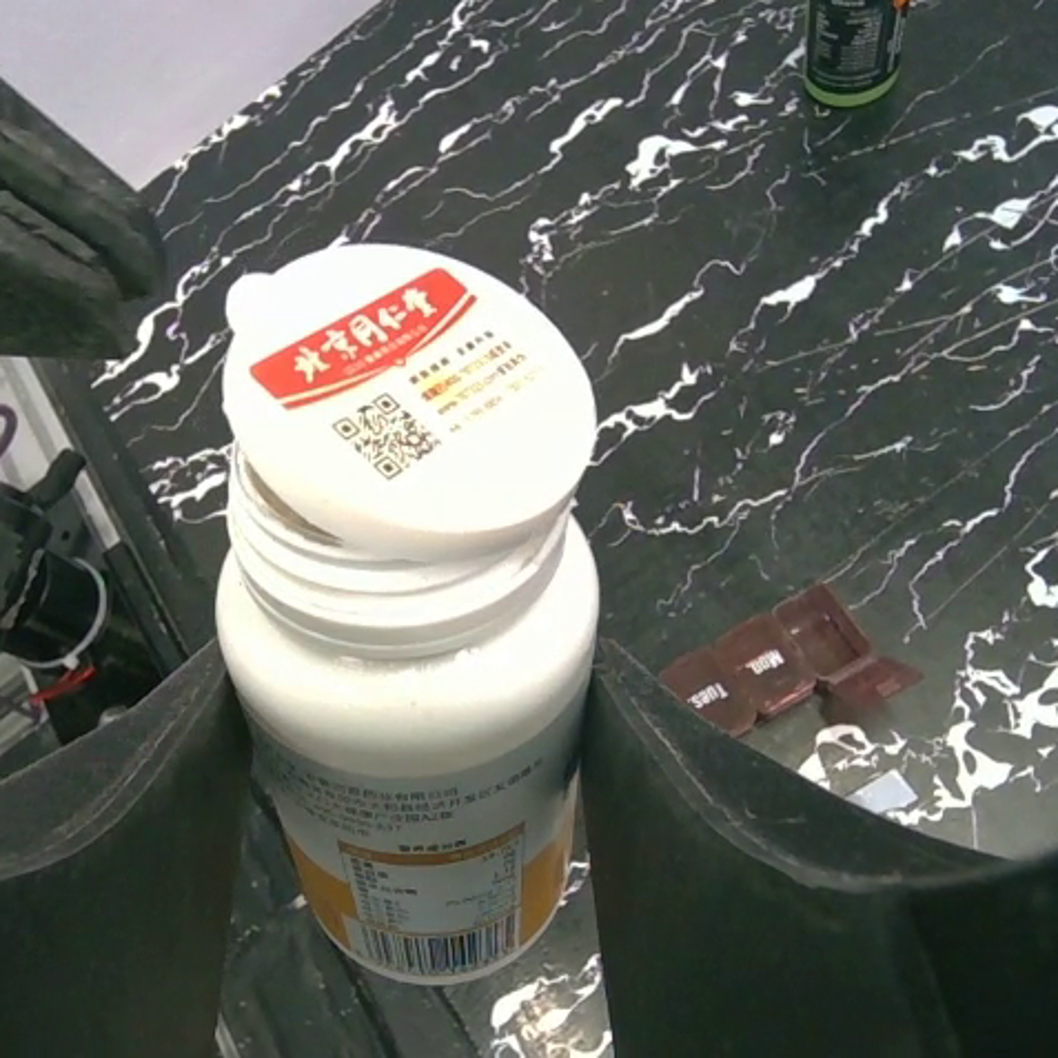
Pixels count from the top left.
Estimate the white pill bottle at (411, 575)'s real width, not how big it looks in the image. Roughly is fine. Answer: about 46mm
